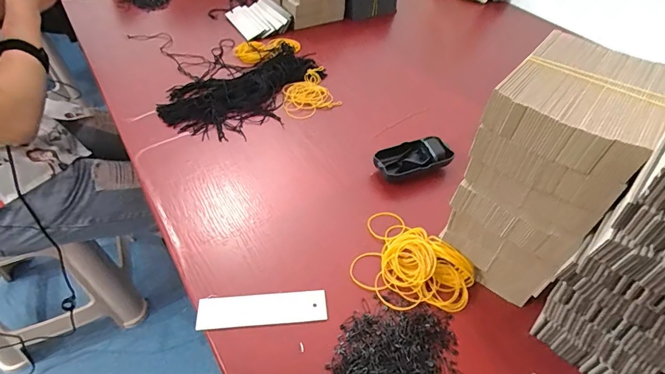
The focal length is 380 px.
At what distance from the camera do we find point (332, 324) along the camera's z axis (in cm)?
37.4

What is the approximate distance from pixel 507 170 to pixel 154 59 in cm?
65.0

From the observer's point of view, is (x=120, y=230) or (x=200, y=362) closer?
(x=120, y=230)

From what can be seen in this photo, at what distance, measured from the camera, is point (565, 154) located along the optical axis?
0.266 meters

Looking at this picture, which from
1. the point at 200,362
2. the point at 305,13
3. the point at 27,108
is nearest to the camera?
the point at 27,108

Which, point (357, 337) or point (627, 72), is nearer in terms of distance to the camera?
point (627, 72)

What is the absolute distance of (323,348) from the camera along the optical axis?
360 mm

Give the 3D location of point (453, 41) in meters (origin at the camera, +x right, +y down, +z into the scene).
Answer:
(0.326, -0.391, 1.017)

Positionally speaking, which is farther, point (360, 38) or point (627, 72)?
point (360, 38)

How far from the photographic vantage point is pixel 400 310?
38.9cm

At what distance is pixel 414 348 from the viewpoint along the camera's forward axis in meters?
0.359

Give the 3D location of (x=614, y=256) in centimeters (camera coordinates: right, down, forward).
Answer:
(18.6, 4.6, 25.0)

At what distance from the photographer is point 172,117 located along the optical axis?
57.0 centimetres

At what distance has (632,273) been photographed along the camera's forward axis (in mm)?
249

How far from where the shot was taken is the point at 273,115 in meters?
0.593

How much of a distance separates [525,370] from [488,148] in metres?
0.218

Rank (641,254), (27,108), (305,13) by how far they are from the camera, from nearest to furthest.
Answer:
1. (641,254)
2. (27,108)
3. (305,13)

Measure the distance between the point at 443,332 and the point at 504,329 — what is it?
6.5 centimetres

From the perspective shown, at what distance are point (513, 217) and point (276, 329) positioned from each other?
243mm

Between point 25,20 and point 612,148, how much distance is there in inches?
38.72

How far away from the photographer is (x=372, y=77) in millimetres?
782

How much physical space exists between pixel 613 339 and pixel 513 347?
85mm

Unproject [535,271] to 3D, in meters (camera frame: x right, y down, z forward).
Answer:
(0.190, 0.080, 0.355)
